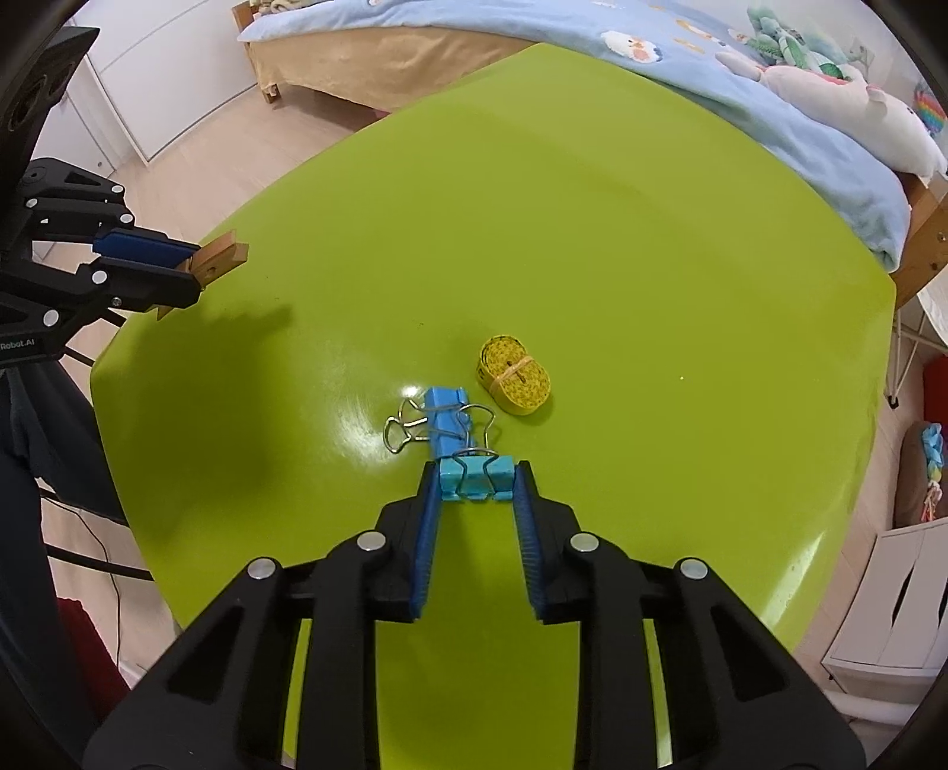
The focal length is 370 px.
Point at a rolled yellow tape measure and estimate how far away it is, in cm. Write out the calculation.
Location: (513, 382)
Endpoints: (482, 345), (540, 408)
Size in the image = sqrt((540 - 482)**2 + (408 - 345)**2) = 86 px
Actual size ~ 3.1 cm
Distance = focal length * actual size / size in the image = 370 * 3.1 / 86 = 13.3 cm
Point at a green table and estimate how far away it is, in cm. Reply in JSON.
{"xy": [592, 225], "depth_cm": 17.5}
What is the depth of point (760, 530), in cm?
11.8
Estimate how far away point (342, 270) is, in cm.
16.7
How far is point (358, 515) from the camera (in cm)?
12.5
